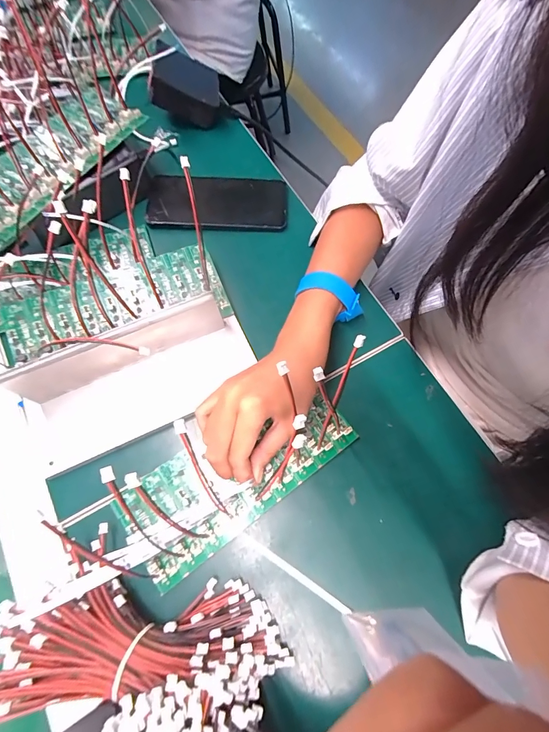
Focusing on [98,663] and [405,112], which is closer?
[98,663]

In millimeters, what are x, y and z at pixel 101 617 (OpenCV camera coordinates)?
(-114, 168, 243)

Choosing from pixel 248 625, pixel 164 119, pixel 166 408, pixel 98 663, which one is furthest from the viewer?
pixel 164 119

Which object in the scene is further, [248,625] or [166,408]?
[166,408]

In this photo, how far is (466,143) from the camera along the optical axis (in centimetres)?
24.4

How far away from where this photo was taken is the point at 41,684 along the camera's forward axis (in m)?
0.225

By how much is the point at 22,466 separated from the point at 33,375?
0.275 feet

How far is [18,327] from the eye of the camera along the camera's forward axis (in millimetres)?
339

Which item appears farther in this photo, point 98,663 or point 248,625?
point 248,625

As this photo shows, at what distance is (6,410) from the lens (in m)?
0.333

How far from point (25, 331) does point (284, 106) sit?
137.0 cm

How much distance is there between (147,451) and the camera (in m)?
0.316

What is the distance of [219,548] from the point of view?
28.2cm

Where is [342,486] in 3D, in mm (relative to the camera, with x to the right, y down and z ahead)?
(60, 103, 297)

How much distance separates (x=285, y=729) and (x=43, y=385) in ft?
1.038

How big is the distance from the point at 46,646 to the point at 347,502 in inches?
8.80

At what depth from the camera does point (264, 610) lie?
26.7 centimetres

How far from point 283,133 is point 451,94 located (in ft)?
4.419

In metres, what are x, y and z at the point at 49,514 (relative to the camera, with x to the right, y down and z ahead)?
(-0.178, 0.119, 0.294)

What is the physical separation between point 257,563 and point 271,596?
26 millimetres

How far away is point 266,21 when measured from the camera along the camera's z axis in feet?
3.963

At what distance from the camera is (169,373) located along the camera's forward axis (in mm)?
331

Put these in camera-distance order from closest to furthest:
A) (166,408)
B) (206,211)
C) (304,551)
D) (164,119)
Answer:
(304,551) < (166,408) < (206,211) < (164,119)
